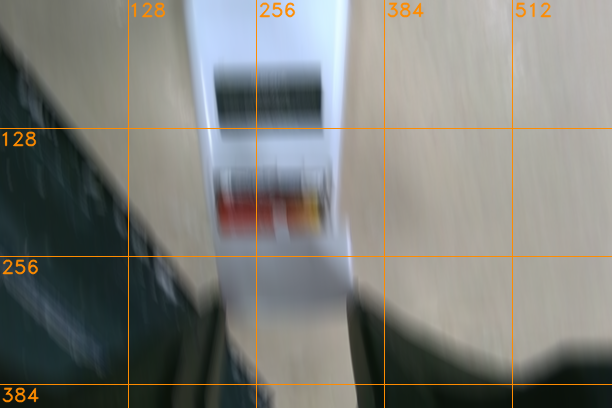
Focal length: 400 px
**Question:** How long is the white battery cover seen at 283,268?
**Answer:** Approx. 4.7 centimetres.

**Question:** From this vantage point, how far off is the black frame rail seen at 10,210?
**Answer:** Approx. 17.2 centimetres.

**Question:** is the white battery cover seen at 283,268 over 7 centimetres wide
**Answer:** No.

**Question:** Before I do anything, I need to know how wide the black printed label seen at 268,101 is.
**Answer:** Approx. 1.7 centimetres.

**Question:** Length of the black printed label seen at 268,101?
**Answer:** Approx. 3.7 centimetres.

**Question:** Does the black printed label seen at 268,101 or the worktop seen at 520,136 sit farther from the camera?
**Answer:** The worktop.

